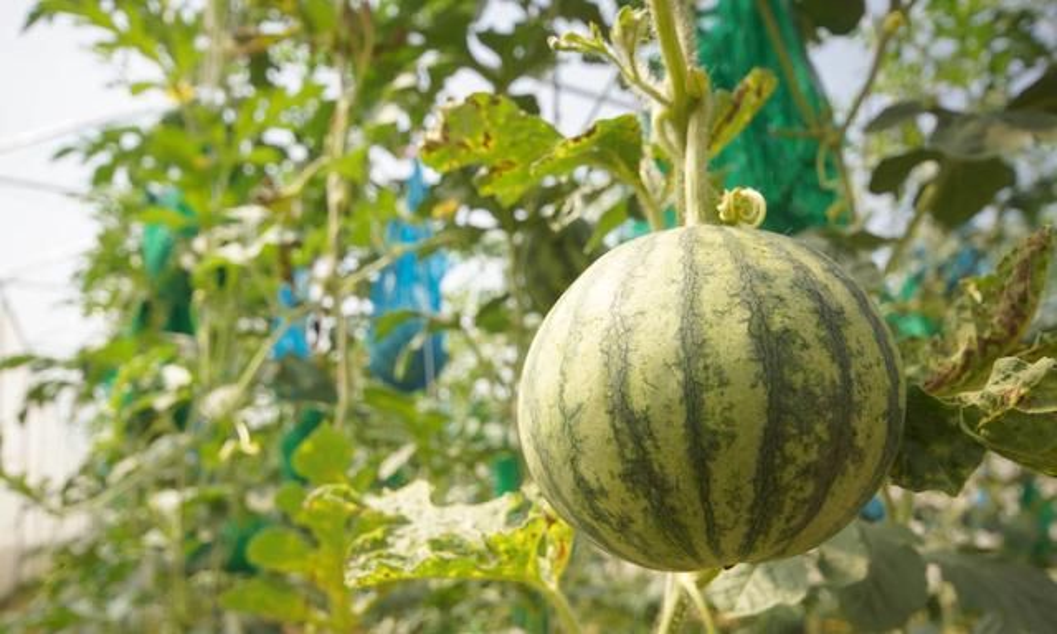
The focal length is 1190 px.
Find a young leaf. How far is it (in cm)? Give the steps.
Pixel: (458, 540)
Endpoints: (354, 540), (570, 540)
Size in pixels = 570 - 354 = 216 px
Physical size ≈ 12.3 cm
Depth = focal length * physical size / size in pixels = 1190 * 12.3 / 216 = 67.8 cm
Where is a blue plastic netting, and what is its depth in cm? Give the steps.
Pixel: (408, 294)
Endpoints: (403, 390), (415, 162)
Size in pixels = sqrt((415 - 403)^2 + (390 - 162)^2) = 228 px
Physical size ≈ 30.8 cm
Depth = focal length * physical size / size in pixels = 1190 * 30.8 / 228 = 160.8 cm
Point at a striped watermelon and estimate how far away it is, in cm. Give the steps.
Pixel: (712, 398)
Endpoints: (521, 421), (900, 378)
Size in pixels = sqrt((900 - 521)^2 + (421 - 378)^2) = 381 px
Physical size ≈ 16.4 cm
Depth = focal length * physical size / size in pixels = 1190 * 16.4 / 381 = 51.2 cm
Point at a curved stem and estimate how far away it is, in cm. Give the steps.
Pixel: (697, 170)
Endpoints: (697, 108), (697, 223)
Size in pixels = 223 - 108 = 115 px
Physical size ≈ 5.6 cm
Depth = focal length * physical size / size in pixels = 1190 * 5.6 / 115 = 57.9 cm
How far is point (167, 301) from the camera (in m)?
1.954
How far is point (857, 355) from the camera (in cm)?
50.8
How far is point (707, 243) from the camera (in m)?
0.535
